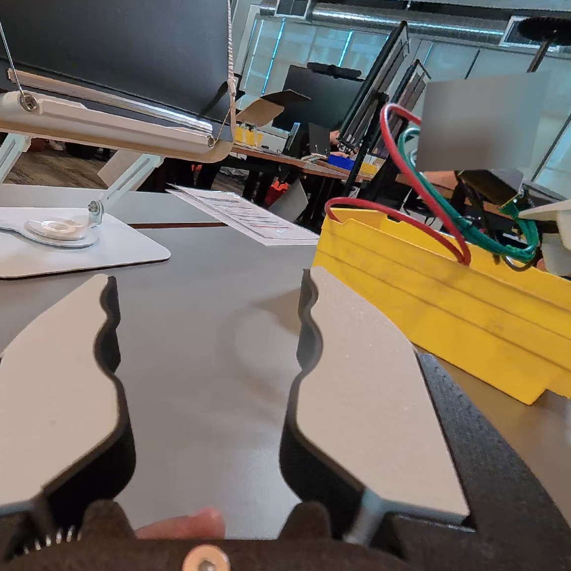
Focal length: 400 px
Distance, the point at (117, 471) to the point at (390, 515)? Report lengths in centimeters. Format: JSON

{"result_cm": 4.7}

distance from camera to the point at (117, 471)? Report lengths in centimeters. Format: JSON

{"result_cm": 6.7}

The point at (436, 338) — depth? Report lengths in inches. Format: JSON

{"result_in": 18.8}

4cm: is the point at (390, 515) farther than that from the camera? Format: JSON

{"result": true}

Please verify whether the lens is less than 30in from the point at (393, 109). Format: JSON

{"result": true}

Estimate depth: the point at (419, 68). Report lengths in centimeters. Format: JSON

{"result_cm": 151.5}

